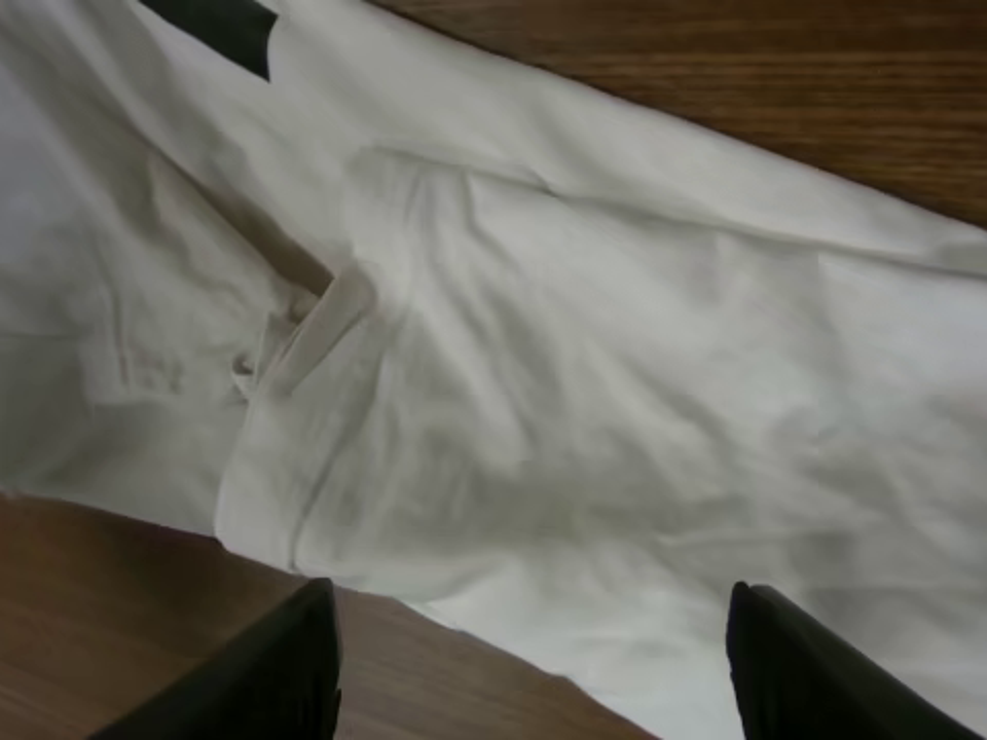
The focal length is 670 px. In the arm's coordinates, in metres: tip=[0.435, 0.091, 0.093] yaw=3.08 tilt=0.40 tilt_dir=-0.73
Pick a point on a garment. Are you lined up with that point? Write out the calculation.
Garment: pixel (722, 391)
Spot straight below the gripper: (663, 425)
Gap right in the image ≈ 0.015 m
Gap up in the image ≈ 0.012 m
Image right, in the arm's axes = (cos(yaw), sin(yaw)) = (cos(3.08), sin(3.08)) = (-0.998, 0.062)
Image up, in the arm's axes = (-sin(yaw), cos(yaw)) = (-0.062, -0.998)
Move = gap right × image right + gap up × image up = 0.015 × (-0.998, 0.062) + 0.012 × (-0.062, -0.998) = (-0.016, -0.011) m
New position = tip + move = (0.435, 0.091) + (-0.016, -0.011) = (0.419, 0.080) m
Distance to move = √((-0.016)² + (-0.011)²) = 0.019 m
Lined up (within 0.02 m)? 0.019 < 0.02, so yes
